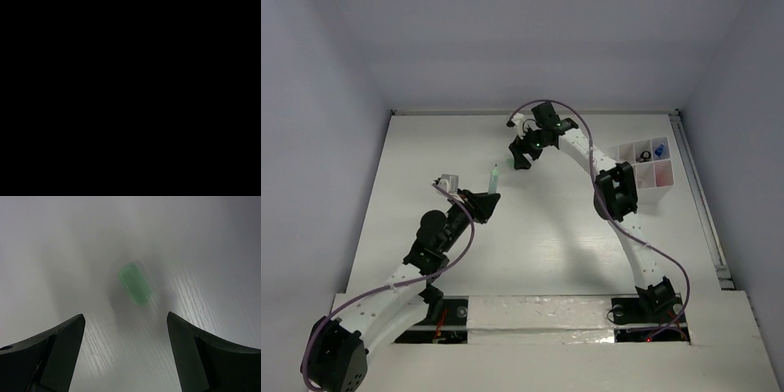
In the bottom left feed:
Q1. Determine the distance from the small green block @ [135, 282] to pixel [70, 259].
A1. About 8.4 centimetres.

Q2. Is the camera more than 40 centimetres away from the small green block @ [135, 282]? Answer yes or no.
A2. No.

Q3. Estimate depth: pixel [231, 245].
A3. The depth is 16.0 centimetres.

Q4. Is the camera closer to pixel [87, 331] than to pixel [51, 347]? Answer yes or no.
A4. No.

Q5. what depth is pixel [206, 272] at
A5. Pixel [206, 272] sits about 16.6 centimetres away.

